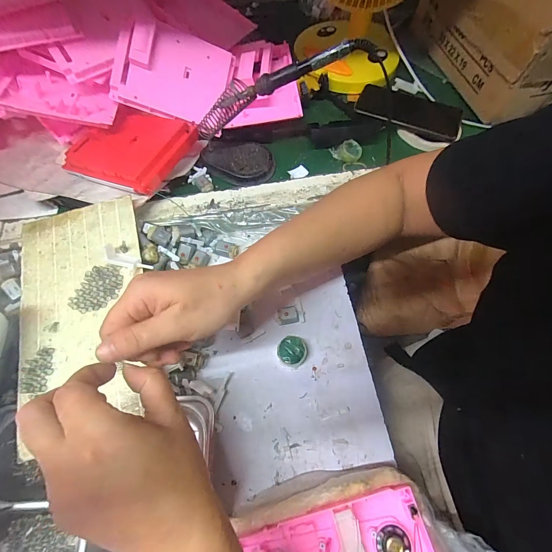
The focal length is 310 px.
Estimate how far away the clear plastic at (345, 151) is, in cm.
47.5
